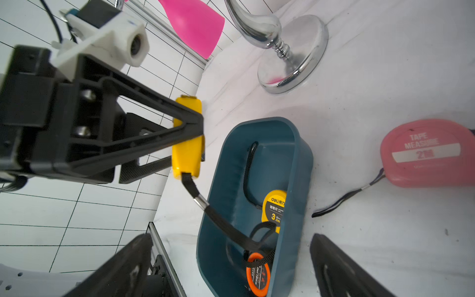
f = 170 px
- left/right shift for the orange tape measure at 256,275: right by 3 cm
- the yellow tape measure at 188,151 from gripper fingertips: 7 cm
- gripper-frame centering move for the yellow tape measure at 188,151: left by 3 cm; up by 3 cm
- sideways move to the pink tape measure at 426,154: right by 17 cm
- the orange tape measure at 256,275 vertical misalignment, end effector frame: down by 15 cm
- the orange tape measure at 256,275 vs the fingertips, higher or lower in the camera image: lower
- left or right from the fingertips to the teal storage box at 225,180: left
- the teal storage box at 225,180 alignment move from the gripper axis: left by 1 cm; down by 11 cm
